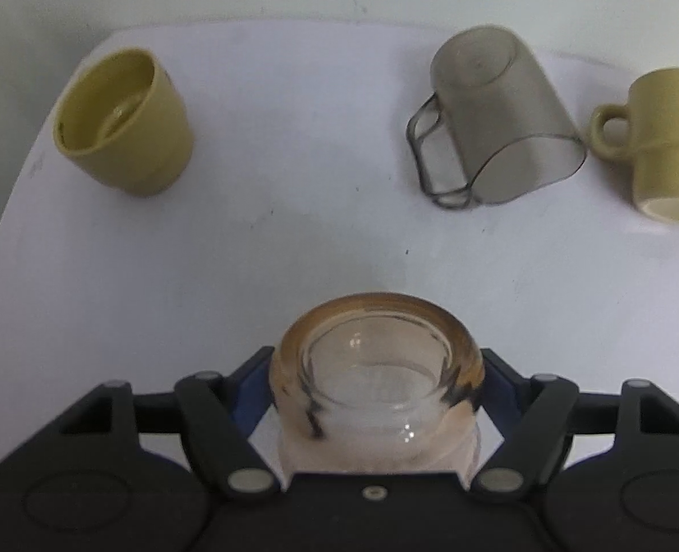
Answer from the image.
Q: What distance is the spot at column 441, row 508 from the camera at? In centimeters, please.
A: ~5.2 cm
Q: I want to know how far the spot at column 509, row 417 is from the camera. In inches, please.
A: ~3.9 in
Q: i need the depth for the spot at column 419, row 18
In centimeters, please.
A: ~25.1 cm
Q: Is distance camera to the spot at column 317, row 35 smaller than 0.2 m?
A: no
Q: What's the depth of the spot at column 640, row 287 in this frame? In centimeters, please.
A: ~20.5 cm
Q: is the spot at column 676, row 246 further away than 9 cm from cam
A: yes
